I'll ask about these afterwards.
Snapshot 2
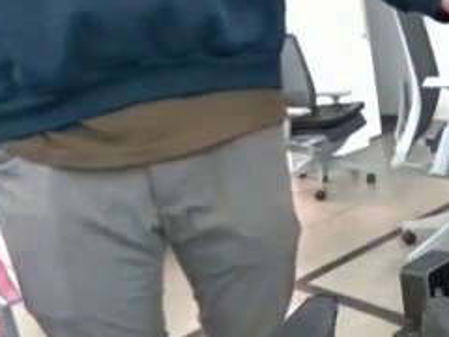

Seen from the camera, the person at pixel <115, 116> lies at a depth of 0.65 m.
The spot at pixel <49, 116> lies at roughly 0.64 m from the camera.
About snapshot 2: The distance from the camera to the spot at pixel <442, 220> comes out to 2.52 m.
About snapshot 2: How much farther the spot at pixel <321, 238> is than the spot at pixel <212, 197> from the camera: 2.14 m.
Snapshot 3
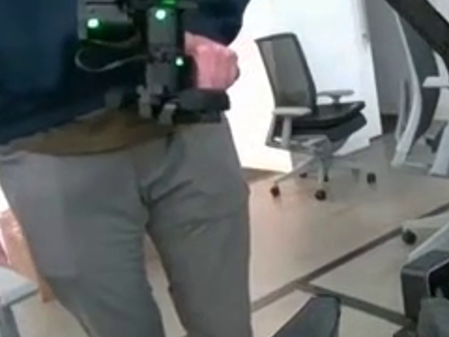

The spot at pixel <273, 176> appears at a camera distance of 3.87 m.
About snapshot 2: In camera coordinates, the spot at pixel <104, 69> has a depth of 0.63 m.
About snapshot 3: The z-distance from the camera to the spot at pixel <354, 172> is 3.64 m.
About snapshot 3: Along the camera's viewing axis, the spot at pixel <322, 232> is 2.87 m out.
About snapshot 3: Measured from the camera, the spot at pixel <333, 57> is 3.70 m away.
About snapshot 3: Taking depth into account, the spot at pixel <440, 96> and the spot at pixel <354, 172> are 1.36 m apart.
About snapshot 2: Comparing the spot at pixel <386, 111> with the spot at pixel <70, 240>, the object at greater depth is the spot at pixel <386, 111>.
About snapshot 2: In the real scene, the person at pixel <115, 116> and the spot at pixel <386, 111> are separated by 3.15 m, point to point.
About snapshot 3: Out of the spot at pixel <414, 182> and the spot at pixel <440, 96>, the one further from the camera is the spot at pixel <414, 182>.
